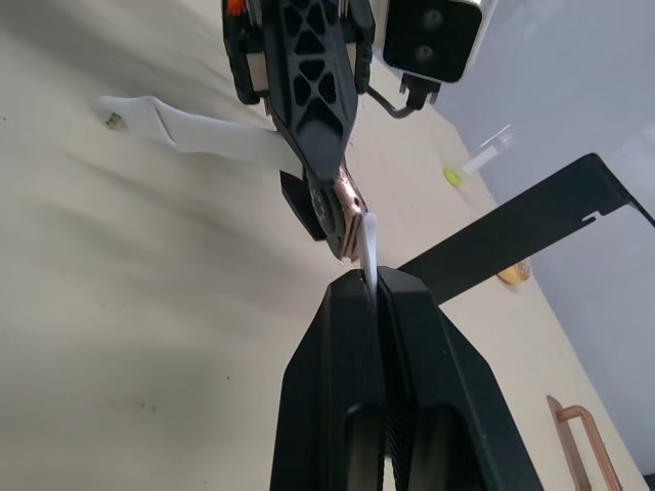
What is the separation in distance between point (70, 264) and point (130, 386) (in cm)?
5.1

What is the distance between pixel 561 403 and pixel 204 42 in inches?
20.71

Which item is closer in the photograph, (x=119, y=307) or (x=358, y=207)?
(x=358, y=207)

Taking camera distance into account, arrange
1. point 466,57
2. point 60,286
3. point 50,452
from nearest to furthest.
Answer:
point 50,452 → point 60,286 → point 466,57

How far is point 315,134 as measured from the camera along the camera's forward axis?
12.5cm

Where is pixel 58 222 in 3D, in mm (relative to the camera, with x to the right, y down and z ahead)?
(-104, -7, 156)

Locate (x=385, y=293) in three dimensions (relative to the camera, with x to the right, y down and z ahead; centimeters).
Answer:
(1.1, 1.0, 7.7)

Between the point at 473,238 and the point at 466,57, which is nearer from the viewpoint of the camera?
the point at 466,57

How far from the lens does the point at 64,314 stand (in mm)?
140

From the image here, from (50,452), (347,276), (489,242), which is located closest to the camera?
(347,276)

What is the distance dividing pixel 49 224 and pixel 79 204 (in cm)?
1.6

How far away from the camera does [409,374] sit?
0.199 feet

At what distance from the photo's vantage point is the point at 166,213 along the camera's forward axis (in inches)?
7.73

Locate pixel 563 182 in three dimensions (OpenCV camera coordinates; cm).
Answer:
(13.6, -3.3, 22.8)

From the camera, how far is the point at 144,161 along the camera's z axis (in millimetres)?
205

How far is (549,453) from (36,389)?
1.361ft

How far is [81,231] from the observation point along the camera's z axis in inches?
6.33

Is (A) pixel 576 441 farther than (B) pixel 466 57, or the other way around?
(A) pixel 576 441

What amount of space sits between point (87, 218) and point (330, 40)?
0.12m

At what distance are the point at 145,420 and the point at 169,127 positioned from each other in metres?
0.10

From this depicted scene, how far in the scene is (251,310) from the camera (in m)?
0.20

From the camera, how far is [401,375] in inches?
2.45

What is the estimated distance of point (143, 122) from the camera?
0.15m
